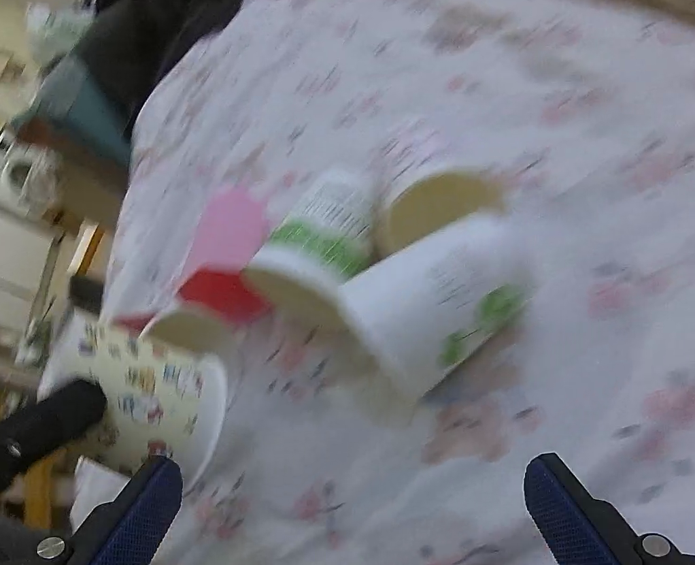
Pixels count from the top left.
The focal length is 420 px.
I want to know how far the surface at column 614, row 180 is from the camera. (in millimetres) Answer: The depth is 208 millimetres.
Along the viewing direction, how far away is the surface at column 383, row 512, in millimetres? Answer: 192 millimetres or so.
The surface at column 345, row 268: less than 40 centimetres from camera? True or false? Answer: True.
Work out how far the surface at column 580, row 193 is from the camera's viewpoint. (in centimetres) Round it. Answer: Looks like 22 centimetres.
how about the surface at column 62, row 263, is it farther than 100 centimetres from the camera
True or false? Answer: True.
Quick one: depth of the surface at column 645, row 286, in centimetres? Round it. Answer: 17 centimetres from the camera.
